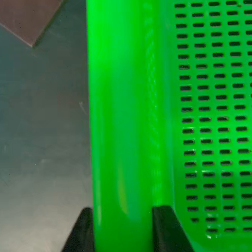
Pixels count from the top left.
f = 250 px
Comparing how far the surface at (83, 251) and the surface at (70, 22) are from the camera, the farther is the surface at (70, 22).
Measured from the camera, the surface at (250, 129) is 0.167 meters away.
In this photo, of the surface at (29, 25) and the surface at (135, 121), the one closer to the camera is the surface at (135, 121).
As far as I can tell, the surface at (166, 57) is 0.161 meters from the camera.
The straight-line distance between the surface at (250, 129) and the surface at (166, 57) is 0.068 meters.
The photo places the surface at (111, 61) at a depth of 0.081 meters.
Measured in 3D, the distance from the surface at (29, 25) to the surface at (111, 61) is 0.112 meters.
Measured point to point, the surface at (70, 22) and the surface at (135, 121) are 0.113 meters apart.
